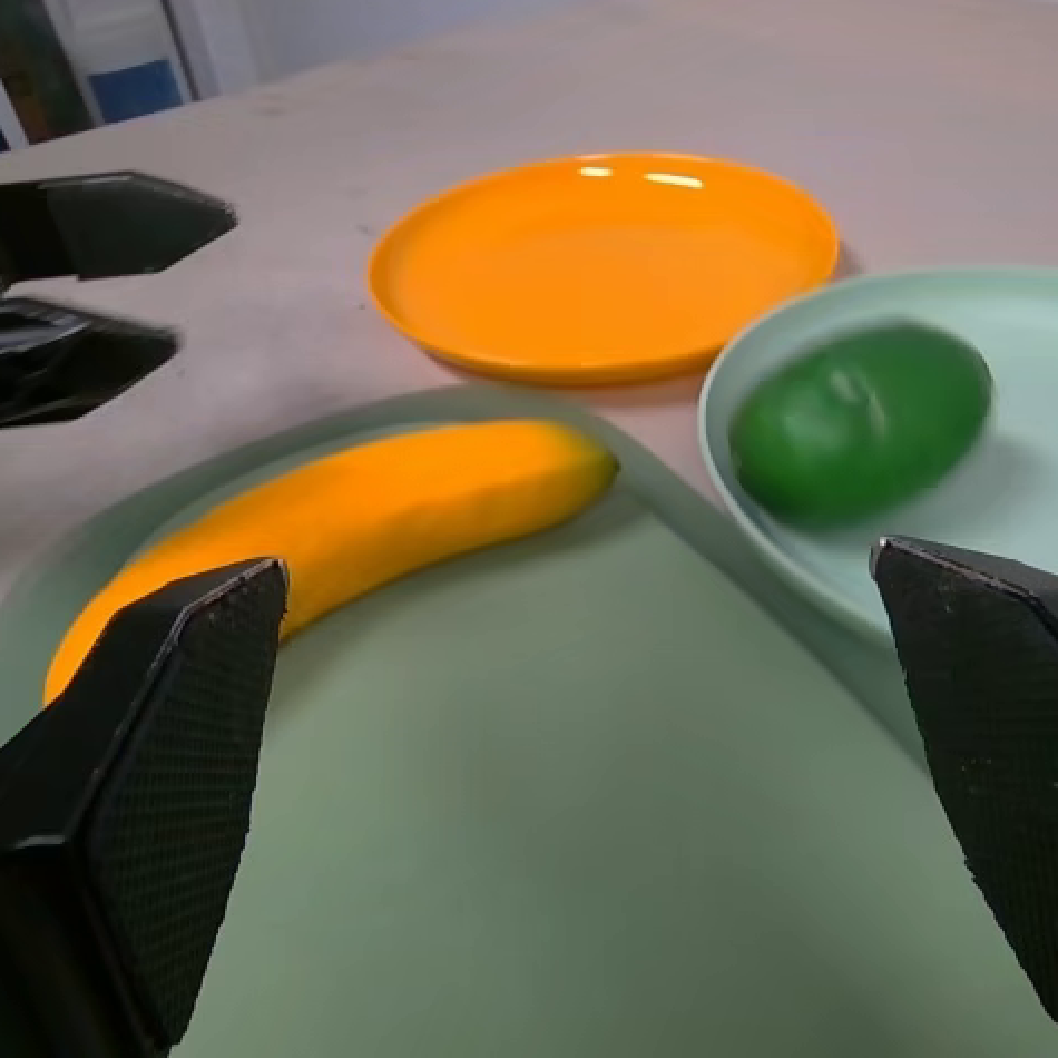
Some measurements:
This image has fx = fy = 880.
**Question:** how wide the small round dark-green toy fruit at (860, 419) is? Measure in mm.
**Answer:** ~47 mm.

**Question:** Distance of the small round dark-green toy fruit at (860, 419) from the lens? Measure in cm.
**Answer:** ~23.5 cm.

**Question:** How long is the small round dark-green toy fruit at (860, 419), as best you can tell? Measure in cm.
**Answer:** ~7.3 cm.

